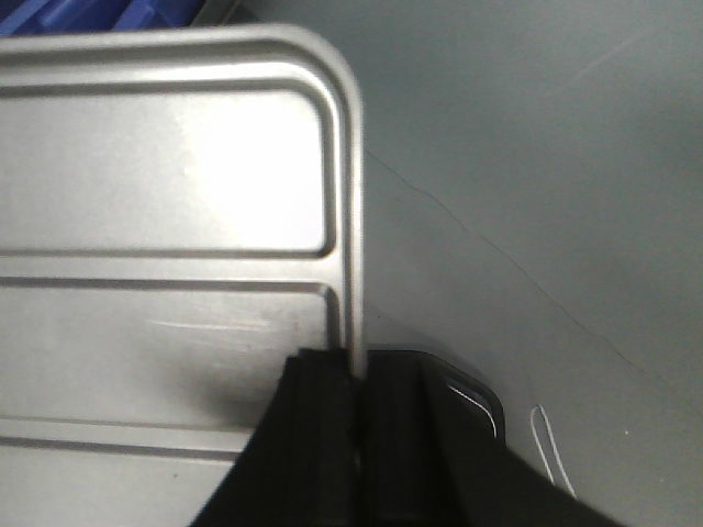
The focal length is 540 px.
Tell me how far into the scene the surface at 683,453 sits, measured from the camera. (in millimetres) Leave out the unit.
890
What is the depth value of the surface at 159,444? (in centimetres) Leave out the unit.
12.3
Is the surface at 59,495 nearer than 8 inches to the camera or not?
yes
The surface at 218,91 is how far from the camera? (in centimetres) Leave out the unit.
11.0
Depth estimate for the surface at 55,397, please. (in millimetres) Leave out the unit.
124
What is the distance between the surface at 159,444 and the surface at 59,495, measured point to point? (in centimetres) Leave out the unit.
3.4
